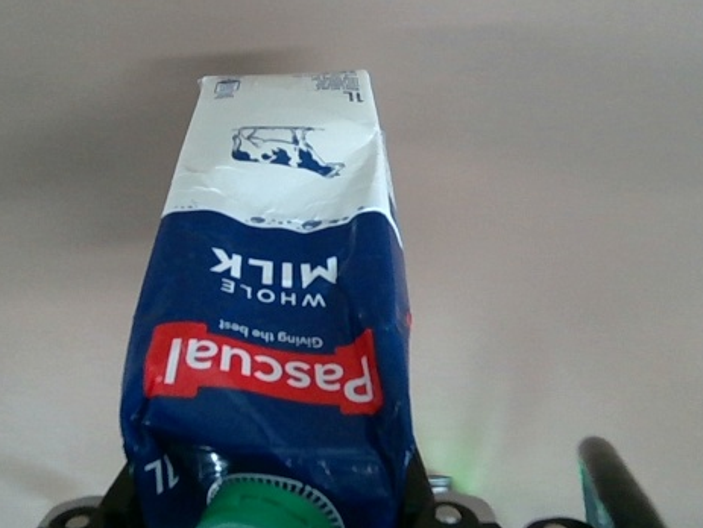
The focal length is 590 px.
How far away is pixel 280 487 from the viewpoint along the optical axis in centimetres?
12.9

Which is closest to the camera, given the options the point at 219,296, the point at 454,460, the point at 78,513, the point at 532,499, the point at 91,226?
the point at 78,513

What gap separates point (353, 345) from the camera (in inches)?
5.75

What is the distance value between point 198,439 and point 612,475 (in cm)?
8.3

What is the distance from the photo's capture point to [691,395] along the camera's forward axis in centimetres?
59.4

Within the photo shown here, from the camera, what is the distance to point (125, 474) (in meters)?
0.132

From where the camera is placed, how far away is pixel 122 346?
0.522m

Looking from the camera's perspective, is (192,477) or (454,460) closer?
(192,477)

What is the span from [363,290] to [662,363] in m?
0.506

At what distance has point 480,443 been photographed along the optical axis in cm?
62.7

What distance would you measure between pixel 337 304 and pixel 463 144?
296 millimetres

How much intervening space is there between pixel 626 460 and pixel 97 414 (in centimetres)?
55.6

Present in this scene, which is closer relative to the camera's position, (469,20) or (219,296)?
(219,296)

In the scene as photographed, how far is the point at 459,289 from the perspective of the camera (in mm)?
501

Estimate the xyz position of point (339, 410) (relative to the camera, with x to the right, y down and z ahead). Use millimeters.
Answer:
(-3, 33, 135)

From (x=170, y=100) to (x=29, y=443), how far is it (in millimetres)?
422

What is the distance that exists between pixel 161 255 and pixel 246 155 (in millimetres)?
59

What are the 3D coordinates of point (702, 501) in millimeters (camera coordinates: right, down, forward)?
(403, 273, 706)

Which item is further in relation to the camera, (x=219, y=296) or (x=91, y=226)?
(x=91, y=226)

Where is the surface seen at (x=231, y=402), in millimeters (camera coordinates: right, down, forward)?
(-27, 31, 133)

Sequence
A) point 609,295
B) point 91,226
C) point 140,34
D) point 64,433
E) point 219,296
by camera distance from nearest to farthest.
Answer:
1. point 219,296
2. point 140,34
3. point 91,226
4. point 609,295
5. point 64,433

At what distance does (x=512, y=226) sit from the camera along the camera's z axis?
1.530 feet

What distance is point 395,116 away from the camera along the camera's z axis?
40.6cm
